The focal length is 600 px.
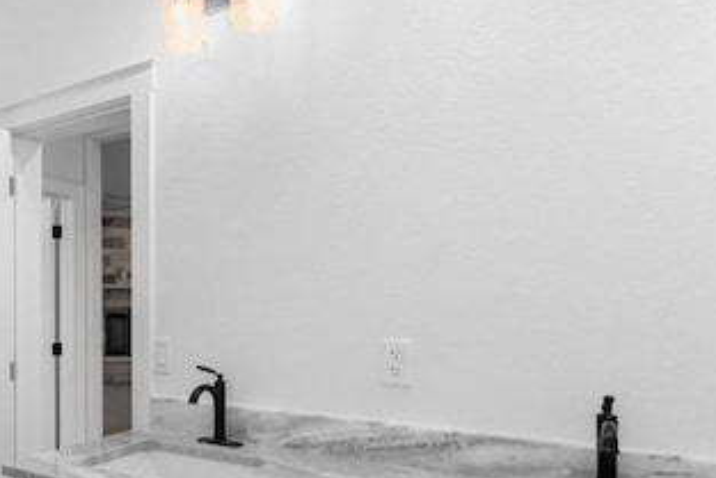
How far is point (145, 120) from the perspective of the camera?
6.49 feet

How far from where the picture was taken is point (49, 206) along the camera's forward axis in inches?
129

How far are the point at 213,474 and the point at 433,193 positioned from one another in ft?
3.08

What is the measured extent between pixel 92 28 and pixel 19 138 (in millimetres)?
617

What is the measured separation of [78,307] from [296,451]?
235 centimetres

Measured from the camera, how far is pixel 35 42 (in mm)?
2277

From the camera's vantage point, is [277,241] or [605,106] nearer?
[605,106]

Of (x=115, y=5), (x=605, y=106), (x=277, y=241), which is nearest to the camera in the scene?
(x=605, y=106)

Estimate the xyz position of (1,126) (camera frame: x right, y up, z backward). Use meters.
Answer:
(-1.51, 0.48, -2.35)

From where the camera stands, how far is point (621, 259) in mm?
1434

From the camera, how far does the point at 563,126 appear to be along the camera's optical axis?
1.51 metres

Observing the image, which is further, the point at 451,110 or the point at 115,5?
the point at 115,5

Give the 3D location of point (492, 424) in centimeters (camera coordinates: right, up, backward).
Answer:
(30, -44, -148)

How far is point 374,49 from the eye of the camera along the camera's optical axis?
5.60ft

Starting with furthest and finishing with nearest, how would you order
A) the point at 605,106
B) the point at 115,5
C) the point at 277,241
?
the point at 115,5 → the point at 277,241 → the point at 605,106

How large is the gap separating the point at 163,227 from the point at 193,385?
1.75 feet

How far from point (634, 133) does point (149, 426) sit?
5.04 feet

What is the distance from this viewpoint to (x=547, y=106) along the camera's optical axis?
153 centimetres

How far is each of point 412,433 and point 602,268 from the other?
1.85 feet

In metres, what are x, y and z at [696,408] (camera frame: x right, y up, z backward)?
(0.65, -0.35, -1.36)

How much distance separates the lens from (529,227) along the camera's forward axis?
1.51 metres

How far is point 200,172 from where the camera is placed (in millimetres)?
1886
